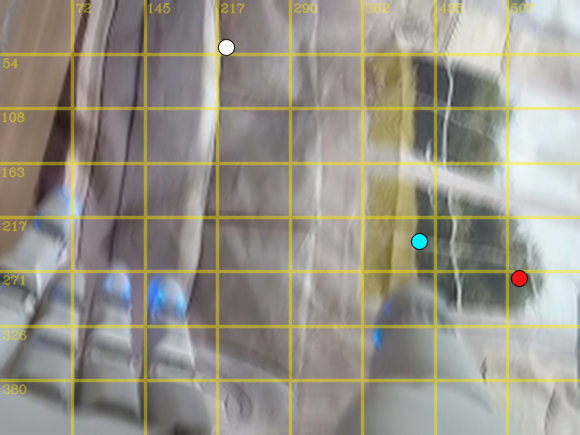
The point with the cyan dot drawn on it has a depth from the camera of 69.5 cm.
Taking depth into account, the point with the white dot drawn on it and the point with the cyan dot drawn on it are 36.9 cm apart.
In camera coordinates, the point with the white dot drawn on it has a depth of 75.0 cm.
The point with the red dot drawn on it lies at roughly 74.3 cm from the camera.
